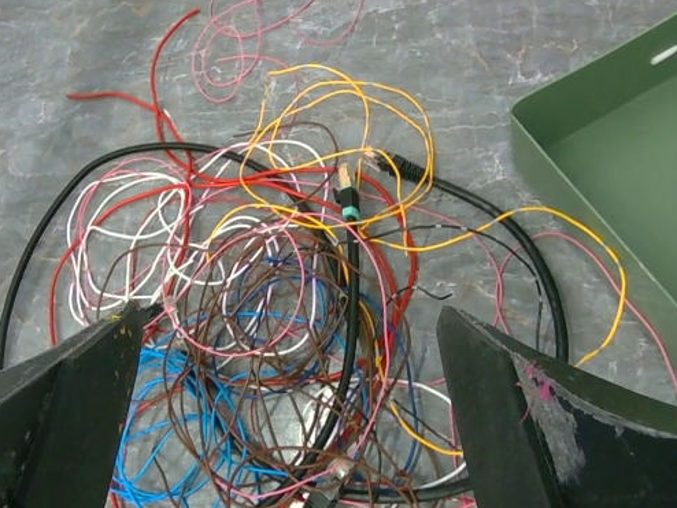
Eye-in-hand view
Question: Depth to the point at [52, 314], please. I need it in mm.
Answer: 406 millimeters.

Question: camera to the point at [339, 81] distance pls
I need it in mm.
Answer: 399 millimeters.

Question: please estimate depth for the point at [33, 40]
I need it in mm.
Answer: 544 millimeters.

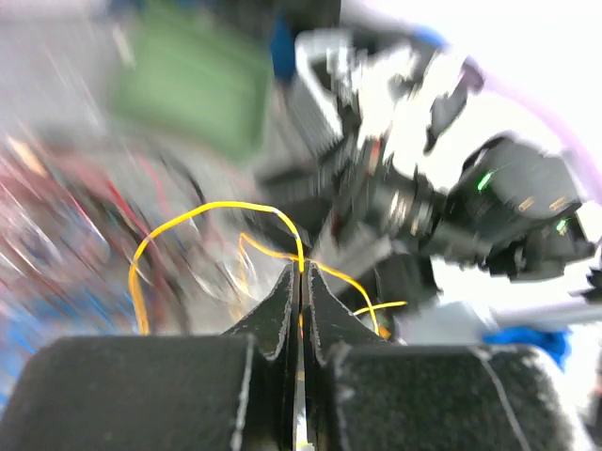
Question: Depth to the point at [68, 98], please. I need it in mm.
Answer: 456 millimeters.

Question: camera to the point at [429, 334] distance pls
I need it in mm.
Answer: 645 millimeters.

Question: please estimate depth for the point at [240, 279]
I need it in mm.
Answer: 489 millimeters.

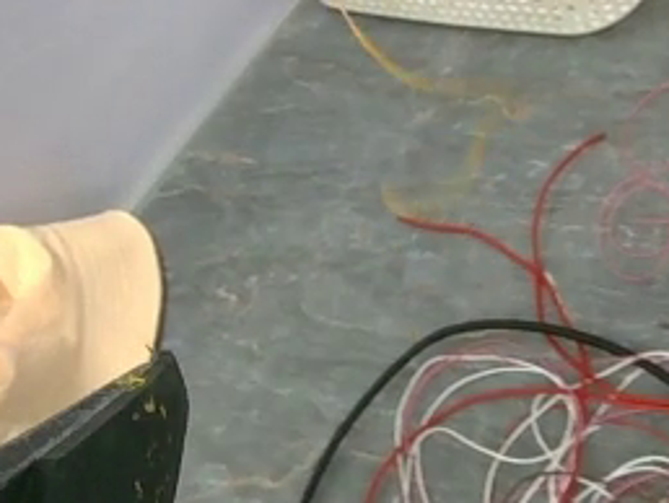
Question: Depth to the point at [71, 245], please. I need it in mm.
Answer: 802 millimeters.

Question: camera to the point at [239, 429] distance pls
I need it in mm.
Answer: 677 millimeters.

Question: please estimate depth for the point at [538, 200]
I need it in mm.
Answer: 657 millimeters.

